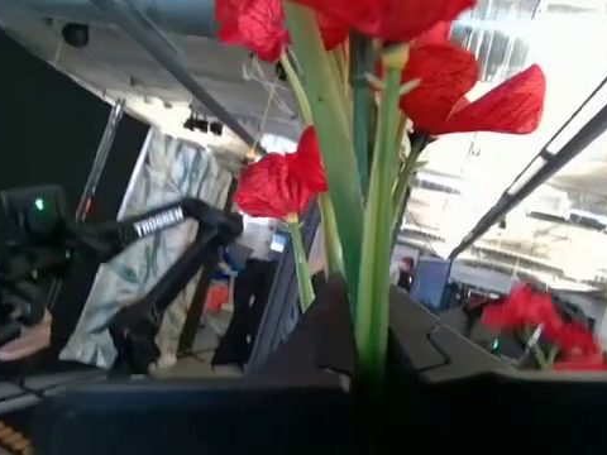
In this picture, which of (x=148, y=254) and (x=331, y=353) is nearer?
(x=331, y=353)

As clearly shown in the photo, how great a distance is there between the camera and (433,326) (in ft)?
0.240

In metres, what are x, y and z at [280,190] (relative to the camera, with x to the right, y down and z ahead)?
(-0.007, -0.011, 0.124)

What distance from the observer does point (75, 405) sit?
0.034 m

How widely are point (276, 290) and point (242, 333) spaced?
67.55 inches

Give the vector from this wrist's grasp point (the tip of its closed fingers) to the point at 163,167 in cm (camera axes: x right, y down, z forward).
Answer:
(-98.8, -43.8, 274.9)

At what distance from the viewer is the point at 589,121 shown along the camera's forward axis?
2293mm

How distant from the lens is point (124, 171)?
100.15 inches

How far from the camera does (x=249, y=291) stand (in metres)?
2.321

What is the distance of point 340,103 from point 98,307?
3.047 meters

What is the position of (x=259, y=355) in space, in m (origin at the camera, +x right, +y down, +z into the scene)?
(-0.071, 0.207, 0.662)

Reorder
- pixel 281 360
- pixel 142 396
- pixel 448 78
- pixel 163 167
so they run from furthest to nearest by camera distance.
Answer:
pixel 163 167 > pixel 448 78 > pixel 281 360 > pixel 142 396

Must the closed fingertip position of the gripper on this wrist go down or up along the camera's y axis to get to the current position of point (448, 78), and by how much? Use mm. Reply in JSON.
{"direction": "up", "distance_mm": 53}

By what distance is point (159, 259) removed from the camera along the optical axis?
308.2 cm

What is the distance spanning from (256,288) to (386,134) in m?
2.268

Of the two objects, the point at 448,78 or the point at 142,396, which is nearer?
the point at 142,396

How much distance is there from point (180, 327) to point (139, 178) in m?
1.367

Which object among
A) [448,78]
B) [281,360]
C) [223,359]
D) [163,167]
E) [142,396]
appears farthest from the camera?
[163,167]

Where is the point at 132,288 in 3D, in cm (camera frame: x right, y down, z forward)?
(-122.6, 43.8, 292.8)

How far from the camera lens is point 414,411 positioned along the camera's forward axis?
64mm

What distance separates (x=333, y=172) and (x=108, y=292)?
302.5 centimetres

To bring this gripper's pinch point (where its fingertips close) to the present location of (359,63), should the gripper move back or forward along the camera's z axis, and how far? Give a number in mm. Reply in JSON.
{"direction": "back", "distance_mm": 26}

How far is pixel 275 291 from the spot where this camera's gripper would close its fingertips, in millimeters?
570

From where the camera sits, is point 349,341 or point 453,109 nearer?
point 349,341

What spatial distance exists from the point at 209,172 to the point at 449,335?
3.347m

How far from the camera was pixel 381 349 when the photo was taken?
76 millimetres

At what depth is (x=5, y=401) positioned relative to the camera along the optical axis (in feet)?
7.884
